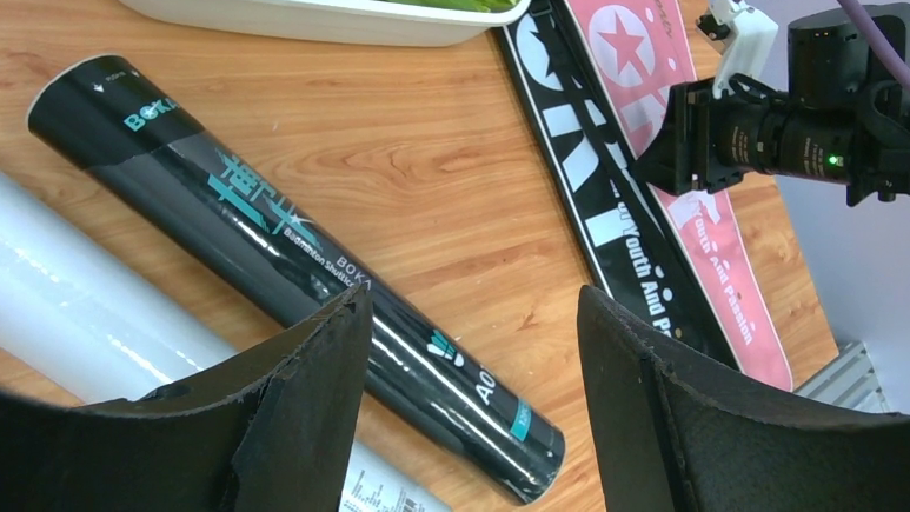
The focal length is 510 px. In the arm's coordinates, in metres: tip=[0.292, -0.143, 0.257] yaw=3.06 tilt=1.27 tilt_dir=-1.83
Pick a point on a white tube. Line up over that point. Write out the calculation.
White tube: pixel (53, 300)
Spot straight below the gripper: (302, 358)
Gap right in the image: about -0.134 m
Gap up in the image: about 0.016 m
Image right, in the arm's axes = (cos(yaw), sin(yaw)) = (cos(3.06), sin(3.06)) = (-0.997, 0.082)
Image up, in the arm's axes = (-sin(yaw), cos(yaw)) = (-0.082, -0.997)
Move = gap right * image right + gap up * image up = -0.134 * (-0.997, 0.082) + 0.016 * (-0.082, -0.997) = (0.132, -0.027) m
Target = tip + move = (0.292, -0.143) + (0.132, -0.027) = (0.424, -0.170) m
Distance to move = sqrt(0.132^2 + (-0.027)^2) = 0.135 m
Lined up to begin with (within 0.02 m)? 0.135 >= 0.02, so no
